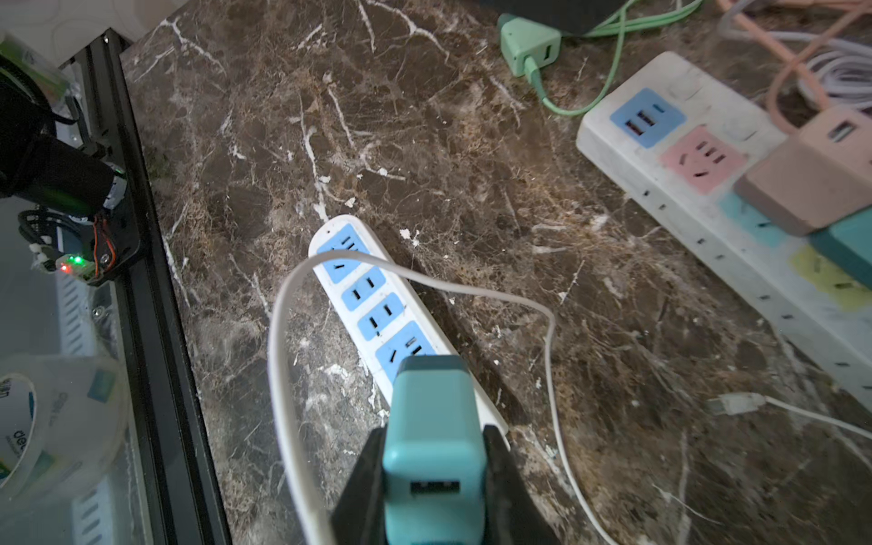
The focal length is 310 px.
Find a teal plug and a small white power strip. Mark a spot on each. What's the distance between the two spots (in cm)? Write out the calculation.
Teal plug: at (434, 462), depth: about 7.3 cm
Small white power strip: at (388, 322), depth: about 20.7 cm
Offset in the image plane: about 3.3 cm
Depth offset = 20.7 - 7.3 = 13.4 cm
Total distance = sqrt(offset in the image plane^2 + depth offset^2) = sqrt(3.3^2 + 13.4^2) = 13.8 cm
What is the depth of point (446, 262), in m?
0.240
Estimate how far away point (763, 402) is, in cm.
16.8
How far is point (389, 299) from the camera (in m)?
0.211
